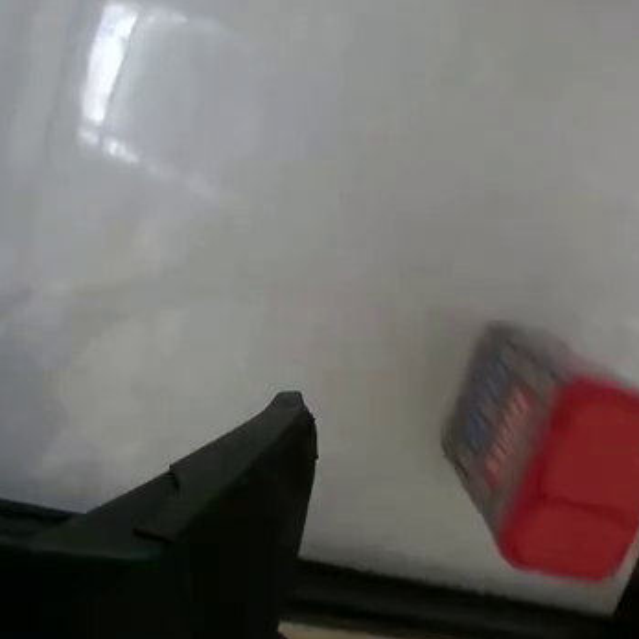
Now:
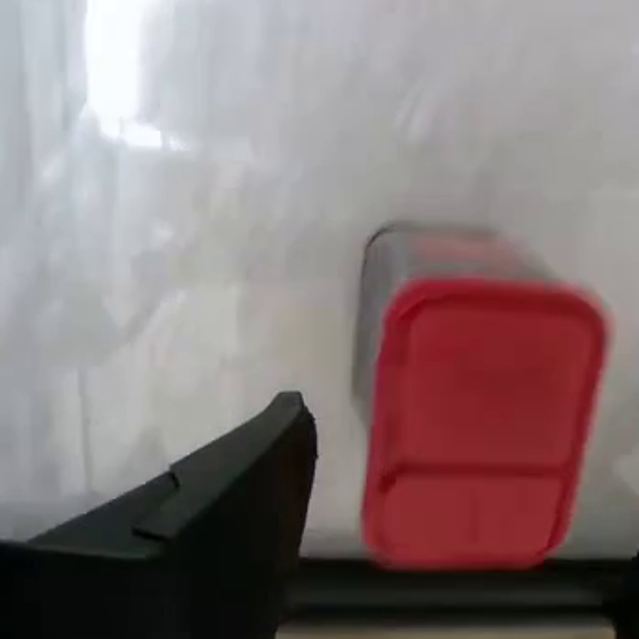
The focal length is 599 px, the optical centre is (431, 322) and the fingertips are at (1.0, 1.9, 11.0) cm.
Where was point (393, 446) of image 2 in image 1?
[542, 480]
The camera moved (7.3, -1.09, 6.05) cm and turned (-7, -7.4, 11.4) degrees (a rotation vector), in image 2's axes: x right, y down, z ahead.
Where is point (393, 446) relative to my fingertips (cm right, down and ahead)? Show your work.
Match in image 1: (542, 480)
Lens distortion: small
Without the rotation = (542, 480) rotated by (7, 7.4, -11.4) degrees = (643, 376)
Disparity in x = 643 − 393 = 250 px
Pixels from centre = 643 − 431 = 212 px
Depth = (focal length × move right − pixels from centre × move ahead) / disparity = (599 × 7.3 − 212 × 6.05) / 250 = (4372.7 − 1282.6) / 250 = 3090.1 / 250 = 12.4 cm
Right of the camera = (x − centre x) × depth / focal length = (393 − 431) × 12.4 / 599 = -0.8 cm
Down from the camera = (y − centre y) × depth / focal length = (446 − 322) × 12.4 / 599 = 2.6 cm
Offset = (right, down, depth) − fingertips = (-0.8, 2.6, 12.4) − (1.0, 1.9, 11.0) = (-1.8, 0.7, 1.4) cm
Between the fingers? maybe
